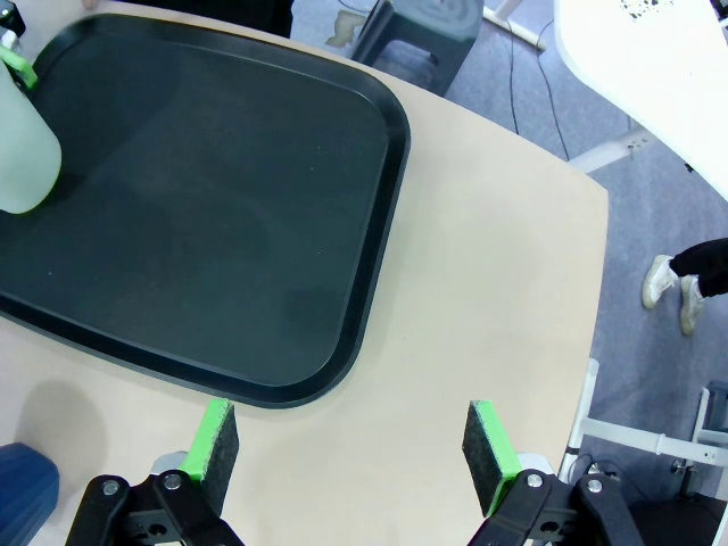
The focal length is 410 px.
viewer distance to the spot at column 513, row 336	33.2 cm
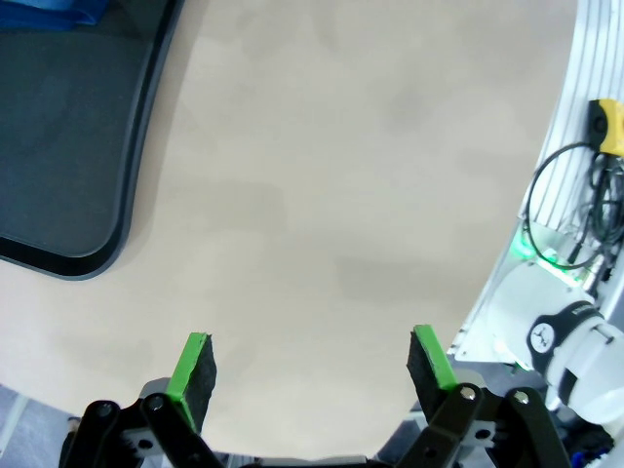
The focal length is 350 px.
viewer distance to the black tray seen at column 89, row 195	21.7 cm
